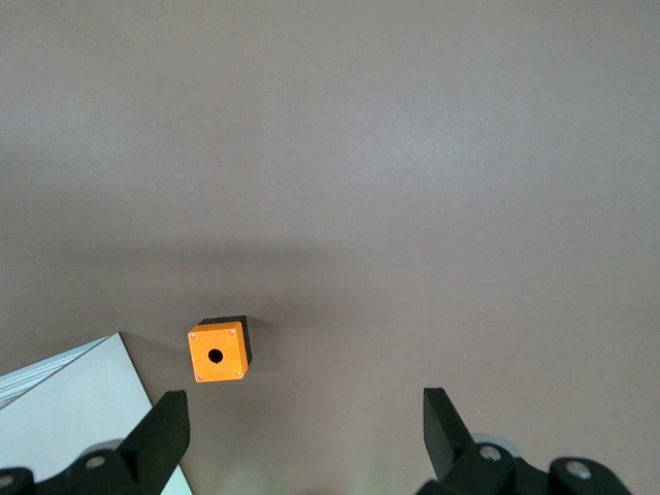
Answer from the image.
Operator: How far into the scene is the surface at column 437, row 370, counting from the camera in cm?
Robot: 63.6 centimeters.
Operator: Depth estimate for the surface at column 640, row 269, please. Use cm.
Robot: 59.7 centimeters.
Operator: How far off is the surface at column 423, row 211 from whoever took this picture in cm?
Robot: 59.6 centimeters.
Operator: For this image, determine the depth of the surface at column 581, row 184. Use cm.
Robot: 58.1 centimeters.
